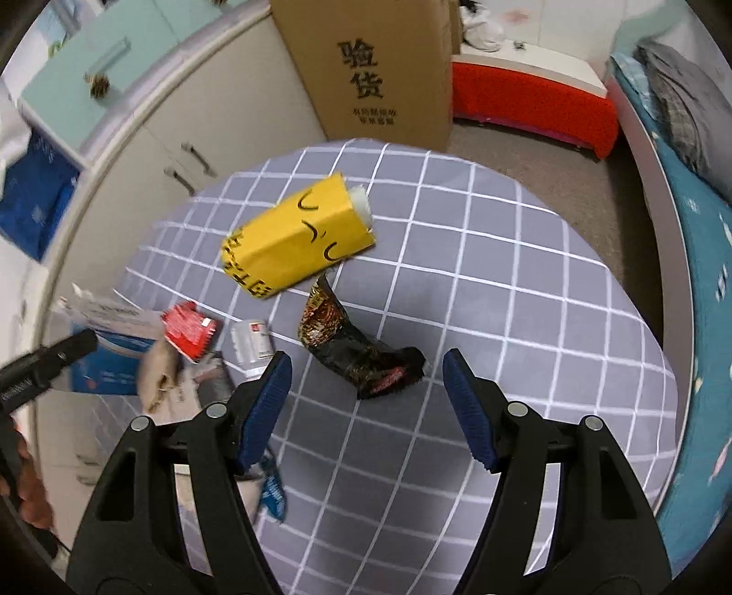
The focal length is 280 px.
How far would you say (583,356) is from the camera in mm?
136

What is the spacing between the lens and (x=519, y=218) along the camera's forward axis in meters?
0.18

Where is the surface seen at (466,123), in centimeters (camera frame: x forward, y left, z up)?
(112.8, -46.6, 74.9)

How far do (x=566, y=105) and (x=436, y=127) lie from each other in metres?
0.61

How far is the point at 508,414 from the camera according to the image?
0.07 m

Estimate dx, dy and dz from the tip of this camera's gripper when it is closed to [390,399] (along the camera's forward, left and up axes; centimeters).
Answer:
(2.6, -1.2, -3.3)

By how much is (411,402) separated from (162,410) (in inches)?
7.63

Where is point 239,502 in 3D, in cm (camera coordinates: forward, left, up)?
(4.3, 2.8, -4.9)

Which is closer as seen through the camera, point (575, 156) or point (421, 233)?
point (421, 233)

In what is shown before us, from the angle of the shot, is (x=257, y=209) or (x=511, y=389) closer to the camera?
(x=511, y=389)

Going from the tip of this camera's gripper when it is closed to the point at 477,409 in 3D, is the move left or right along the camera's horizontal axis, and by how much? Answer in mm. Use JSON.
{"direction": "right", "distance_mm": 33}

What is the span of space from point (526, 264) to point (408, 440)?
13.3 cm

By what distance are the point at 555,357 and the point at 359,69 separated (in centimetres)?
85.9

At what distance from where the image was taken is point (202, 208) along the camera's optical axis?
252 mm

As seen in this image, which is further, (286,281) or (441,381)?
(286,281)

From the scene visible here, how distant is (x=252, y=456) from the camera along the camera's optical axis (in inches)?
2.44

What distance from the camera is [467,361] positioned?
0.505 feet

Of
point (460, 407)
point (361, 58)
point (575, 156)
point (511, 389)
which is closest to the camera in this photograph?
point (460, 407)

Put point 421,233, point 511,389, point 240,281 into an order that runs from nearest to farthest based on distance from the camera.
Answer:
point 511,389 → point 240,281 → point 421,233

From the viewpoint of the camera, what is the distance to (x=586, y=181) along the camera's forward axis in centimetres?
90.9

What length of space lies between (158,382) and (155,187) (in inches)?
19.02

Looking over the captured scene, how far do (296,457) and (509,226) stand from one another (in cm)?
21.1

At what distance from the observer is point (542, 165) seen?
97.9 cm

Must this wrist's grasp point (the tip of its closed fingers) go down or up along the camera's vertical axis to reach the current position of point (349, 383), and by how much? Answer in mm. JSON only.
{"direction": "down", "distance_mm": 25}

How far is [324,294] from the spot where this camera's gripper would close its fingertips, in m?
0.05

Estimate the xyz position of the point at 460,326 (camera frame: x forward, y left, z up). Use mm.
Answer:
(162, -55, -27)

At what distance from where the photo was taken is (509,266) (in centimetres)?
16.8
